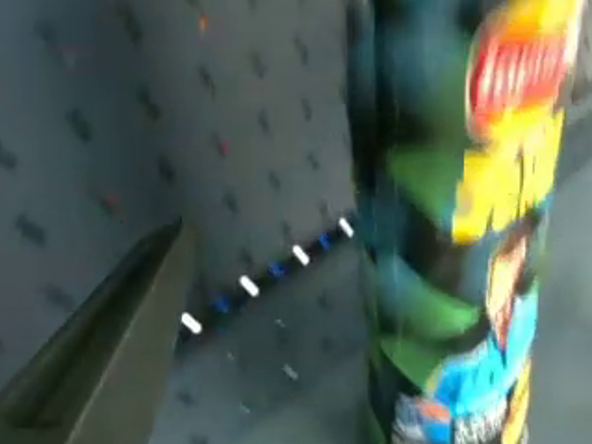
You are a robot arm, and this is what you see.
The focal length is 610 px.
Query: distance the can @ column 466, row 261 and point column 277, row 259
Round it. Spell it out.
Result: Twelve centimetres.
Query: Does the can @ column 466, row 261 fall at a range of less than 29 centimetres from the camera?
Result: Yes.
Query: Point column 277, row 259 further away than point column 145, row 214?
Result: Yes.
